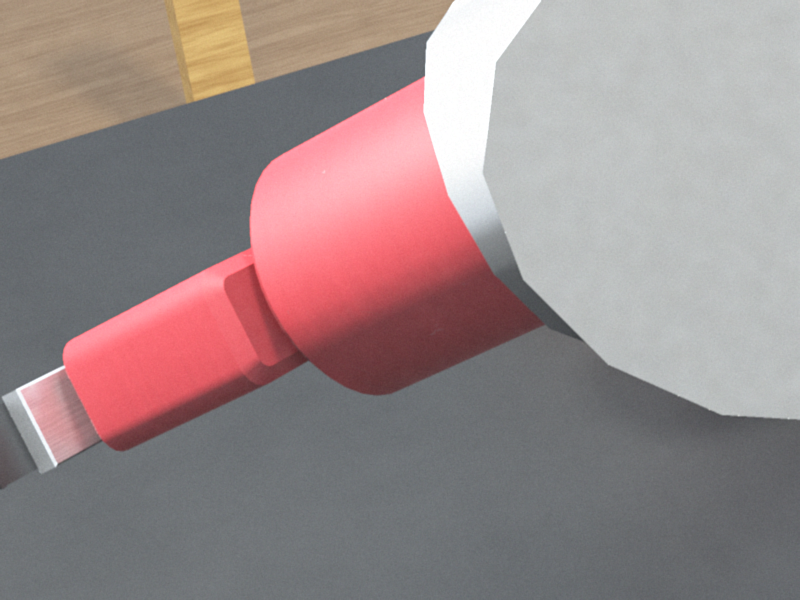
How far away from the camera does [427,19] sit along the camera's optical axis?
8.624 ft

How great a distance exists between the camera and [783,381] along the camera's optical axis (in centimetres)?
45.7

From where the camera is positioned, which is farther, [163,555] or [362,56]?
[362,56]

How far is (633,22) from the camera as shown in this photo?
1.392 ft

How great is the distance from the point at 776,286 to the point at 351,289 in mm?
109

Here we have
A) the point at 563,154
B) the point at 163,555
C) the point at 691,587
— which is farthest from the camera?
the point at 163,555

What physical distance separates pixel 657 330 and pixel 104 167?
0.628 meters

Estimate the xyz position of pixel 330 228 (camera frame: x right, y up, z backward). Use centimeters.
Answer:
(-1.5, 1.6, -51.8)

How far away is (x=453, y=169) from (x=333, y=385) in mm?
399

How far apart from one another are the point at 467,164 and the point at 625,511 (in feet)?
1.069

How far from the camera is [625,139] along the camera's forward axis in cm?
43.8

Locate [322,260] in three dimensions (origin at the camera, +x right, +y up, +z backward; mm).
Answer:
(-17, 9, -520)

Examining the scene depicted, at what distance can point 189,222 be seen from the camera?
1.002 metres

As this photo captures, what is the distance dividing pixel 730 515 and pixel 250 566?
0.161m

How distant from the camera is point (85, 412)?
0.554 meters

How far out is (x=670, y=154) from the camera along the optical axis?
0.437 metres

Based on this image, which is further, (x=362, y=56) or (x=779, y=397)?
(x=362, y=56)

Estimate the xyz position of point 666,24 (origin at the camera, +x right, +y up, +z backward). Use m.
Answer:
(0.048, 0.049, -0.423)

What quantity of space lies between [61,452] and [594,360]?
1.170 ft

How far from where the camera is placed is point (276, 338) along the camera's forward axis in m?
0.532

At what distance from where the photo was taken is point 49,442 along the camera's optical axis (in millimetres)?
542

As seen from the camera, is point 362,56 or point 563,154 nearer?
point 563,154

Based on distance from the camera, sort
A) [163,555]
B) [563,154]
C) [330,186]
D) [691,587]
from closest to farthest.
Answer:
[563,154]
[330,186]
[691,587]
[163,555]
